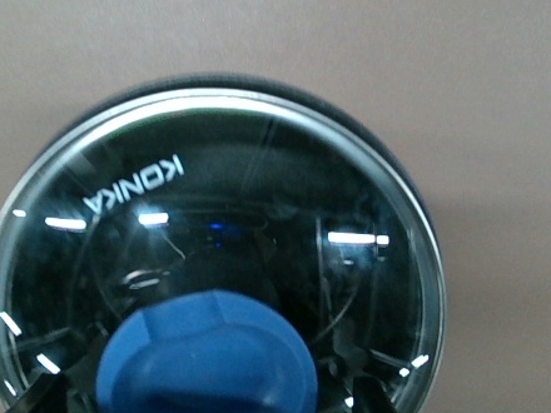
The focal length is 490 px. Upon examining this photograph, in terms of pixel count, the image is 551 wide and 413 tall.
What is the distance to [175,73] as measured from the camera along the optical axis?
0.801 feet

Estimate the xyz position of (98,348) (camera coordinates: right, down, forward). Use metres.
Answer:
(-0.060, 0.048, 0.161)

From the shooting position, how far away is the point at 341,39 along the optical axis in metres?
0.246

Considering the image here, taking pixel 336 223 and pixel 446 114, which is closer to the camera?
pixel 336 223

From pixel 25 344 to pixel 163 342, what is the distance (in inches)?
2.94

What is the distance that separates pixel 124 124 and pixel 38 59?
12.6 cm

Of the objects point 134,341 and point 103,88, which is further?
point 103,88

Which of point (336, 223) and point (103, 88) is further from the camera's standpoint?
point (103, 88)

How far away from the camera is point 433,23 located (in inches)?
9.70

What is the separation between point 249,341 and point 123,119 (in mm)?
78

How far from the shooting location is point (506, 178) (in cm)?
26.6

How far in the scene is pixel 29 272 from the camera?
163mm

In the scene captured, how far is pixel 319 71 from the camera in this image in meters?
0.248

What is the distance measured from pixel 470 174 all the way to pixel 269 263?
154 millimetres

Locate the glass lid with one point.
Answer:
(227,209)

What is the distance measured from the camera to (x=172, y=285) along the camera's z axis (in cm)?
14.5

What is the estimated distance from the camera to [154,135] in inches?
5.91

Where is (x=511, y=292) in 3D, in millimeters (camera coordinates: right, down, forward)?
(131, 48, 280)

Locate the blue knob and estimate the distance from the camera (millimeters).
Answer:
(208, 386), 130 millimeters
